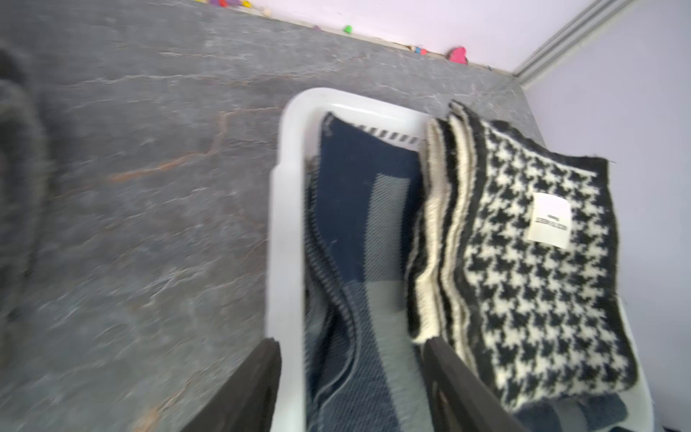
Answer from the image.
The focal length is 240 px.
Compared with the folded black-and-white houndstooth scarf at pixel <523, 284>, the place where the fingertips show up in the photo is lower.
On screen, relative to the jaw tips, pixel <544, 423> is lower.
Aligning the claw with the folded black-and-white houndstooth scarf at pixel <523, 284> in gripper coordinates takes 15.0 cm right and 5.5 cm down.
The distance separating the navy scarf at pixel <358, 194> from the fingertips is 11.1 cm.
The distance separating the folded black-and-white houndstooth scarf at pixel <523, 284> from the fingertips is 18.6 cm.
